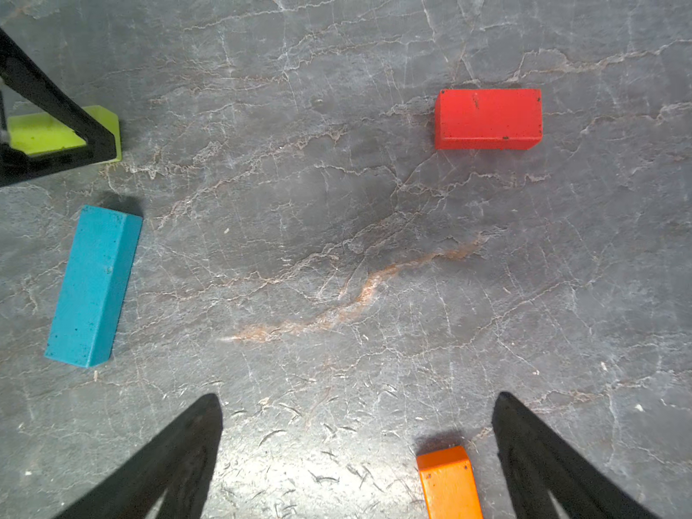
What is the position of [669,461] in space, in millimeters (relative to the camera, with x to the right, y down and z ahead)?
(194, 112, 168)

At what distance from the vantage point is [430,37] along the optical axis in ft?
0.622

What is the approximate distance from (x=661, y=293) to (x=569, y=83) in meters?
0.137

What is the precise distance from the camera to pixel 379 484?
0.180 meters

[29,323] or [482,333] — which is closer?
[482,333]

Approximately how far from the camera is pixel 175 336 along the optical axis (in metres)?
0.194

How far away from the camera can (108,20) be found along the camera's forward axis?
8.18 inches

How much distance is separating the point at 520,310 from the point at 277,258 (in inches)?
6.21

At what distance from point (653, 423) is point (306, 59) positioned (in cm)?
30.6

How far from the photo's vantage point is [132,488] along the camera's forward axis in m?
0.065

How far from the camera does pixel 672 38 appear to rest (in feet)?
0.583

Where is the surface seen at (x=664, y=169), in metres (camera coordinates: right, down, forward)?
(0.204, -0.053, 0.175)

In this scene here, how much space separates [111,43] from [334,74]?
159mm

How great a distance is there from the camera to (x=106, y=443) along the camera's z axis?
0.194 metres

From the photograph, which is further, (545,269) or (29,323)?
(29,323)

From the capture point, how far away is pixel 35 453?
0.647 ft

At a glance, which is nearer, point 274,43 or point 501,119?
point 501,119

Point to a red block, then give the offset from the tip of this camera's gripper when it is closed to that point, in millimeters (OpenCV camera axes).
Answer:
(487,120), offset (81, -127, 74)
